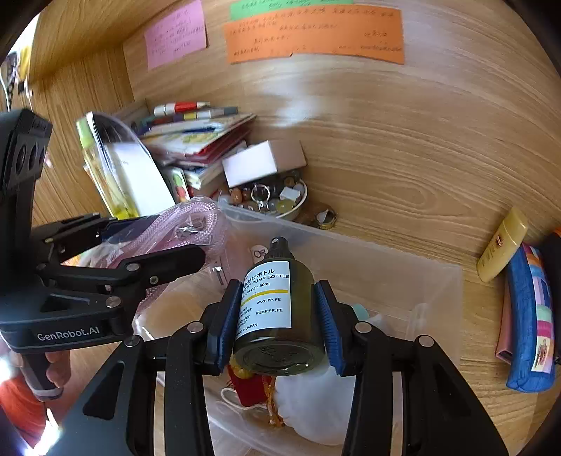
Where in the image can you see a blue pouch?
(529, 322)

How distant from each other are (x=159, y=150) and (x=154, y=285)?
17.6 centimetres

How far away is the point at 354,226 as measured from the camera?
0.920 feet

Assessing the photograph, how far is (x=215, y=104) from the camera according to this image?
0.860 ft

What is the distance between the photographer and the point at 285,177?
0.825ft

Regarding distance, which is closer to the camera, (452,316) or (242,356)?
(242,356)

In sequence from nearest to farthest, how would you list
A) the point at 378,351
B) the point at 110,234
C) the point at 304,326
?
1. the point at 378,351
2. the point at 304,326
3. the point at 110,234

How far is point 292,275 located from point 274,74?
227 millimetres

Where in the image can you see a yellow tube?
(501,245)

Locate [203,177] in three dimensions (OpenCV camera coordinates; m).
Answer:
(-0.081, -0.061, 0.223)

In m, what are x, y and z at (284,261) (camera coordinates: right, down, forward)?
(0.004, 0.015, 0.112)

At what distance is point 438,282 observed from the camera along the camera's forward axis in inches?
5.30

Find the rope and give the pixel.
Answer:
(189, 228)

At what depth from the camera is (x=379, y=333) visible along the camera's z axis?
0.07 meters

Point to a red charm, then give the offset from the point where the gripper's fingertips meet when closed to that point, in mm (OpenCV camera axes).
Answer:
(249, 389), offset (-22, 82, 2)

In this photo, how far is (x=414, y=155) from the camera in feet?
0.62

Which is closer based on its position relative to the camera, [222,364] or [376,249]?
[222,364]

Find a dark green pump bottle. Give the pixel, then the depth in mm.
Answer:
[280,309], 85 mm

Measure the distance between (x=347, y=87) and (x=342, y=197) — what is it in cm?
14.0

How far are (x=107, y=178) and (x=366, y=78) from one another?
37.0cm

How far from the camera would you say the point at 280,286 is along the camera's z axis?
9.6 centimetres

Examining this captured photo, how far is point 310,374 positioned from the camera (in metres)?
0.09
